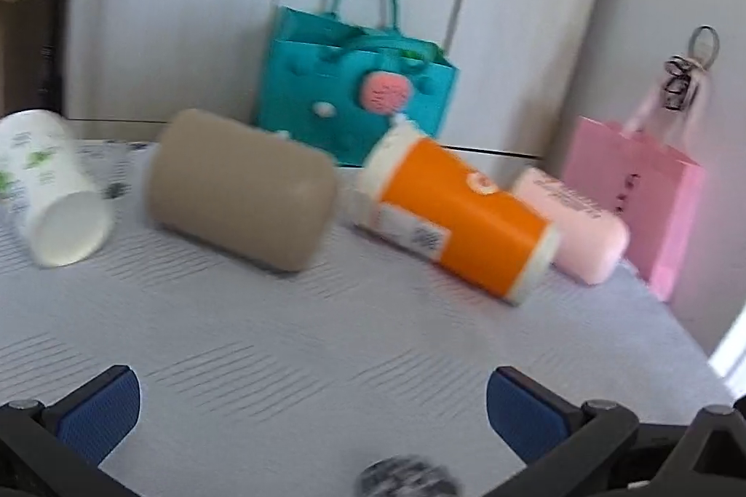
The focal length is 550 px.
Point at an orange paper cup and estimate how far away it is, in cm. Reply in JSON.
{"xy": [419, 196], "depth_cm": 34.7}
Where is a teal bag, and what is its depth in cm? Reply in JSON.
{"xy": [319, 62], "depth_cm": 75.7}
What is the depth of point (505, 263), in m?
0.337
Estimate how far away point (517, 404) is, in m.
0.121
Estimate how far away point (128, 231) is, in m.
0.335
